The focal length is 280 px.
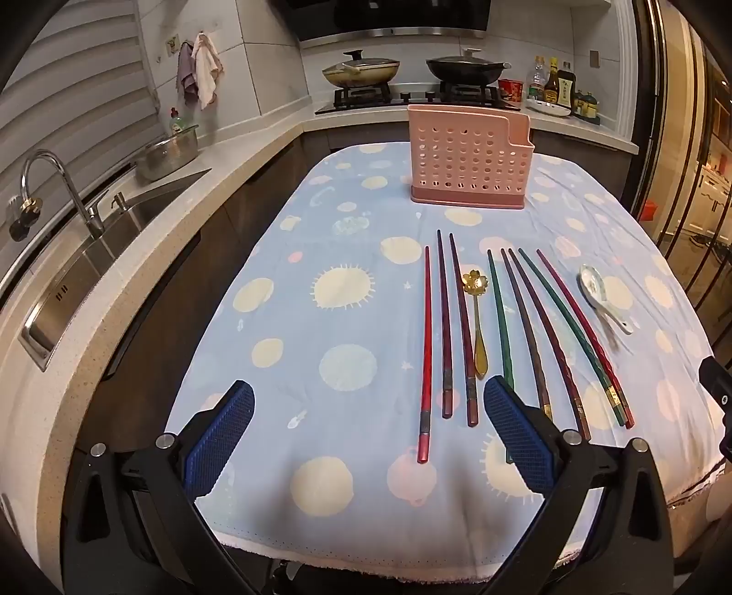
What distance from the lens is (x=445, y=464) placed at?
0.167 metres

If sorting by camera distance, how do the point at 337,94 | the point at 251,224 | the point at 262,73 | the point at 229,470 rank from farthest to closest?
the point at 337,94 > the point at 262,73 > the point at 251,224 > the point at 229,470

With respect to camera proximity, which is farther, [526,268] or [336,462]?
[526,268]

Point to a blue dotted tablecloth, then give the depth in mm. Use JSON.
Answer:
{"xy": [320, 256], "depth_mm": 342}

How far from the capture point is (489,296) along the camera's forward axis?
269 millimetres

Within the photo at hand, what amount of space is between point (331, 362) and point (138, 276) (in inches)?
11.67

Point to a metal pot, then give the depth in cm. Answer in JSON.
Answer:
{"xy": [169, 151], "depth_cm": 64.9}

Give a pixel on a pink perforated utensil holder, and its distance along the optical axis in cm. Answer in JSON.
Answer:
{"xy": [469, 158], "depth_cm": 34.2}

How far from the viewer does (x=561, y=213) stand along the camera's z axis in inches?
14.39

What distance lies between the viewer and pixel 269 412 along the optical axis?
210 millimetres

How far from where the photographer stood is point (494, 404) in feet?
0.330

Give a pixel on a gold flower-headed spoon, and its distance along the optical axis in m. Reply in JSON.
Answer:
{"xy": [477, 321], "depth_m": 0.251}

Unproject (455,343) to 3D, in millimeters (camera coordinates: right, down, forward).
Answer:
(79, 40, 238)

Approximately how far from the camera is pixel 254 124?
80.8cm

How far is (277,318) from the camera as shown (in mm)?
281

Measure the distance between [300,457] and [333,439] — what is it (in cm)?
2.9

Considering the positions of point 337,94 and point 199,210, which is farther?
point 337,94

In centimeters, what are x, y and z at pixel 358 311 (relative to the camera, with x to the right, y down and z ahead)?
(-0.8, 1.3, 27.6)

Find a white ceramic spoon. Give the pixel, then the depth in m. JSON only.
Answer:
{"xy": [602, 295], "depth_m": 0.244}

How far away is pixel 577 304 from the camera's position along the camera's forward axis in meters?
0.243

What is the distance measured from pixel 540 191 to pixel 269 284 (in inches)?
18.84

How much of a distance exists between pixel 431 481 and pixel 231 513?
0.152 m
